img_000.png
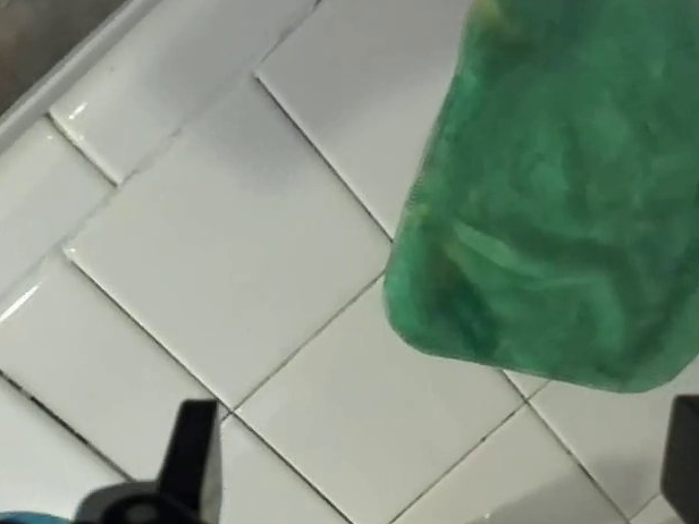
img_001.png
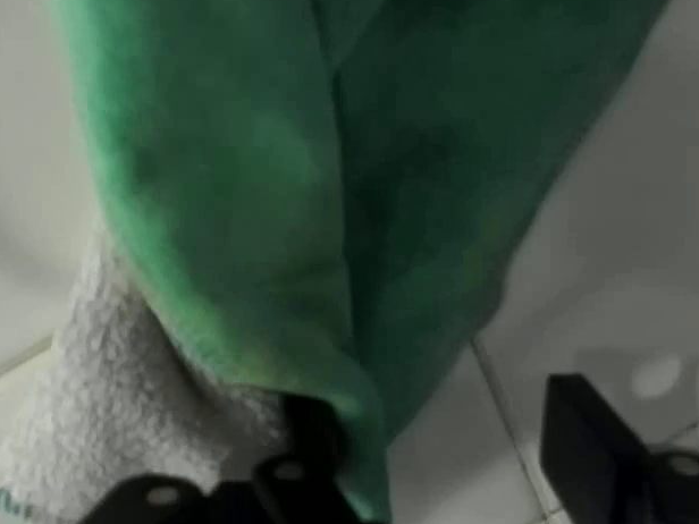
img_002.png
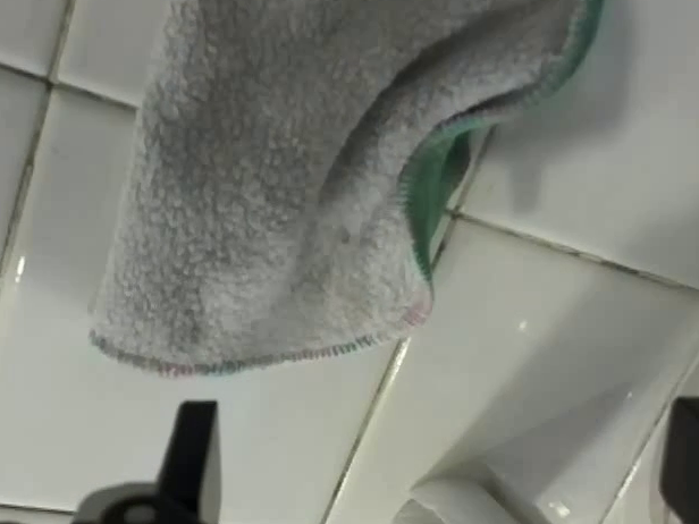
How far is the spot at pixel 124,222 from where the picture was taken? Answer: Approximately 19.7 cm
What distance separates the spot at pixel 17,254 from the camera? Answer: Approximately 19.3 cm
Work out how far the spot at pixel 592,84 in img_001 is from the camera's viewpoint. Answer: Approximately 16.4 cm
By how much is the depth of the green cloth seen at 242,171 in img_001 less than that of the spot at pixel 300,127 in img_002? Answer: 6.7 cm
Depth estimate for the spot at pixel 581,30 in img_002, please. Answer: Approximately 19.1 cm
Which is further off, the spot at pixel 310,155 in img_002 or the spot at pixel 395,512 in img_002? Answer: The spot at pixel 395,512 in img_002
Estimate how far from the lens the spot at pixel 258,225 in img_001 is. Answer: Approximately 13.7 cm
